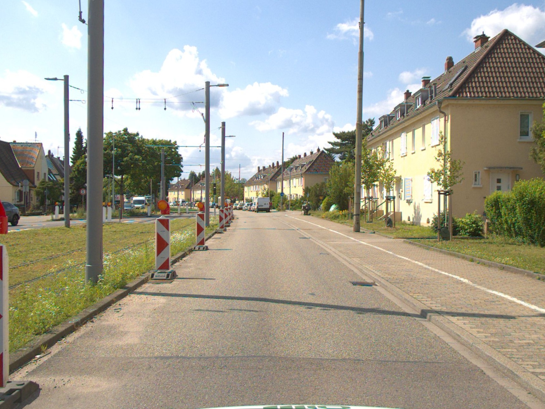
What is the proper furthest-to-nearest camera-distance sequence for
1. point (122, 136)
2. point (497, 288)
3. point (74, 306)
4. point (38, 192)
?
point (38, 192)
point (122, 136)
point (497, 288)
point (74, 306)

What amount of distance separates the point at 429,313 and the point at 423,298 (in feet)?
2.72

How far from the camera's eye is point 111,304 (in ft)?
26.4

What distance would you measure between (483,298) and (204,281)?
4.99 metres

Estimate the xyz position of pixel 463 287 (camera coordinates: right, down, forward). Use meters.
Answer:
(3.34, 1.38, 9.59)

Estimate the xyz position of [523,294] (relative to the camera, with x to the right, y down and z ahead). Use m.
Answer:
(4.04, 1.38, 8.83)

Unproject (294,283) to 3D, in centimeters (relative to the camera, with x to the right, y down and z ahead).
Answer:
(40, 138, 1006)

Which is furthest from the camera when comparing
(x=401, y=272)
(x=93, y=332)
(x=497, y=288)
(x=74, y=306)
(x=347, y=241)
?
(x=347, y=241)

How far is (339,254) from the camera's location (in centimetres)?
1586

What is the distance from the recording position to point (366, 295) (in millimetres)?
8920

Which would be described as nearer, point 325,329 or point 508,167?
point 325,329

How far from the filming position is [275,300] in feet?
26.8

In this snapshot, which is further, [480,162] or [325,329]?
[480,162]

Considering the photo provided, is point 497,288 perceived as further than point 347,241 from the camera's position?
No

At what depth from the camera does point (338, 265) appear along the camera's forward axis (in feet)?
43.3

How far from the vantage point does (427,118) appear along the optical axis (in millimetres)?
31298

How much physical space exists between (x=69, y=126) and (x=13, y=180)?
42.3 meters

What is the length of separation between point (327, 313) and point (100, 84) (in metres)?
5.53

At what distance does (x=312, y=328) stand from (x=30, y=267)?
9747 millimetres

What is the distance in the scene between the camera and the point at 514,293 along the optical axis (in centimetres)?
887

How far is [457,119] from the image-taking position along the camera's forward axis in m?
27.5

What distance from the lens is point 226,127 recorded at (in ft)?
199

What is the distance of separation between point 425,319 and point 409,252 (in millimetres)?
9216
